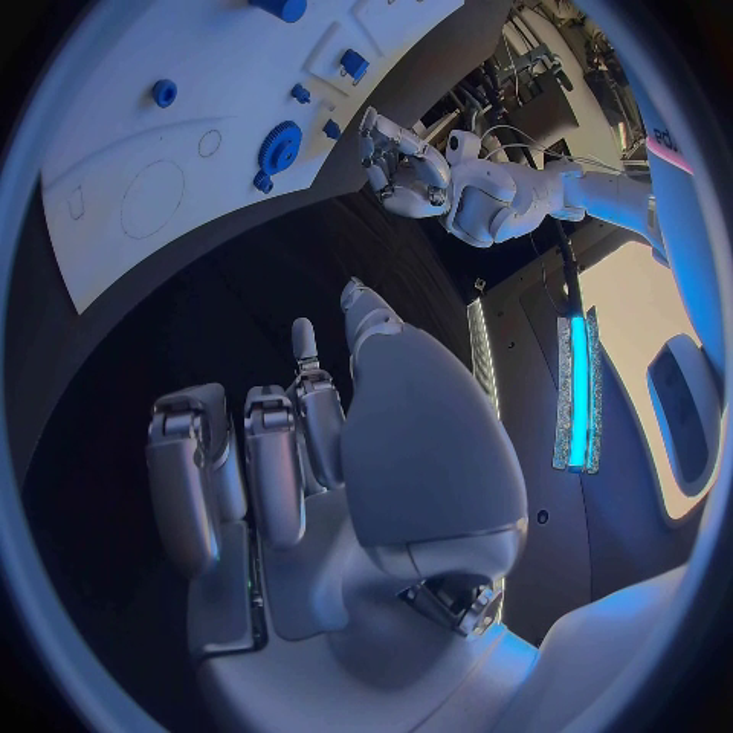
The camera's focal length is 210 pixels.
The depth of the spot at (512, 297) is 2084 millimeters.
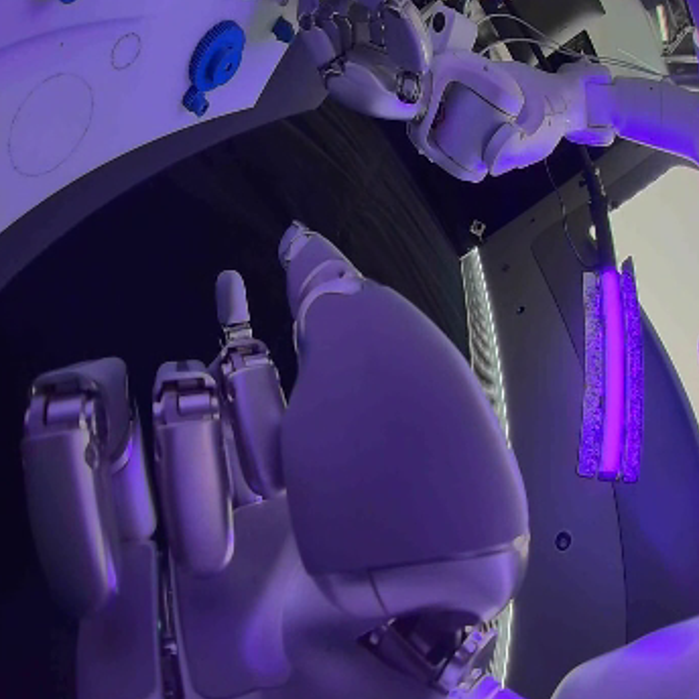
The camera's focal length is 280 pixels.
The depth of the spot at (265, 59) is 257 millimeters.
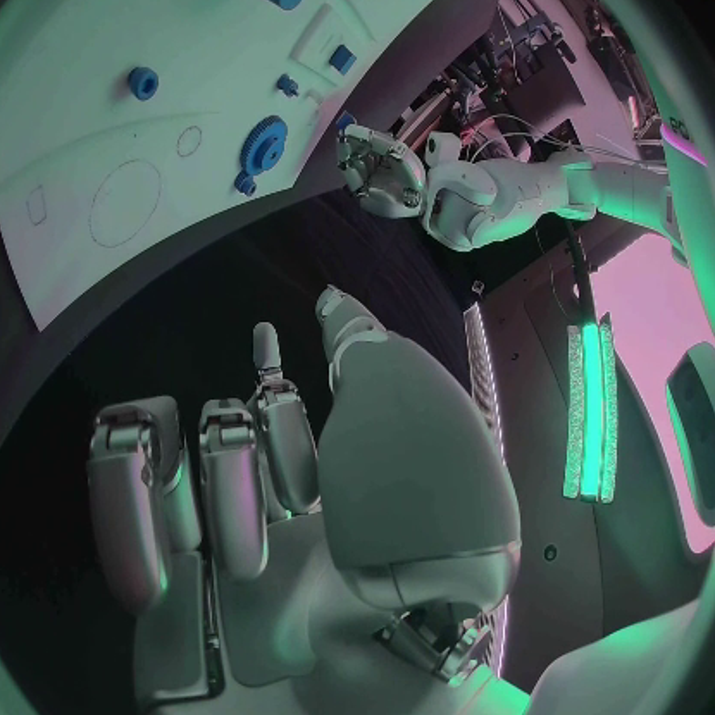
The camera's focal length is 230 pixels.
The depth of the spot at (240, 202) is 265 millimeters.
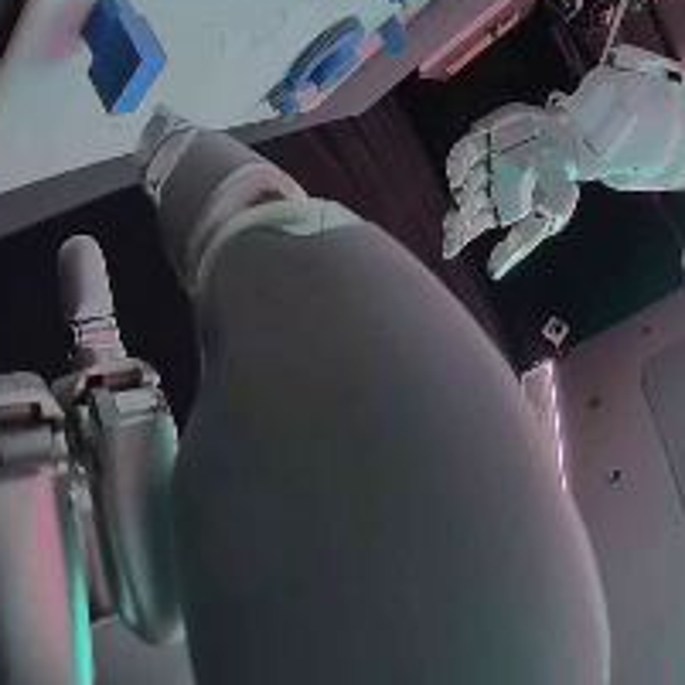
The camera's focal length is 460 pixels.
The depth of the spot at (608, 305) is 2758 millimeters.
